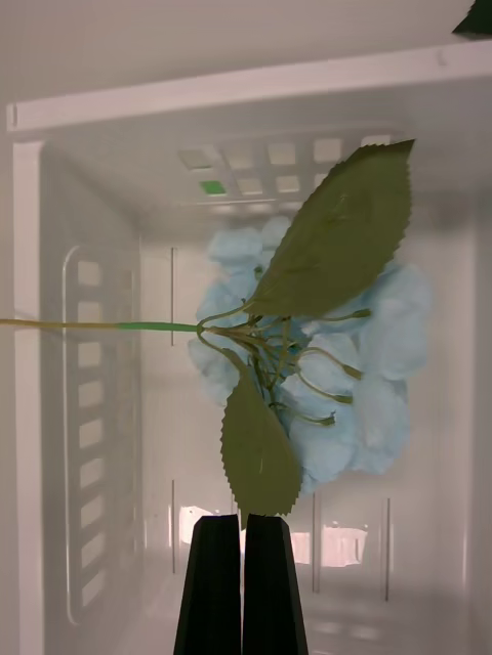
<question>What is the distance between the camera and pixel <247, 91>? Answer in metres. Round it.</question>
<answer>It's 0.18 m away.</answer>
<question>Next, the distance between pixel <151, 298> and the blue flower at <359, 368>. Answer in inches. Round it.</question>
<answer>About 7 in, straight-line.</answer>
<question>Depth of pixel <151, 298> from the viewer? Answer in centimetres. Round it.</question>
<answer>That's 31 cm.</answer>
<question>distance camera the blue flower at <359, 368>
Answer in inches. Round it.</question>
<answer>Around 8 in.</answer>
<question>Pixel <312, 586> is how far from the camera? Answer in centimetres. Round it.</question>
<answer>Pixel <312, 586> sits about 29 cm away.</answer>
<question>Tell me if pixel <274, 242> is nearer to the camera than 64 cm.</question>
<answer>Yes.</answer>
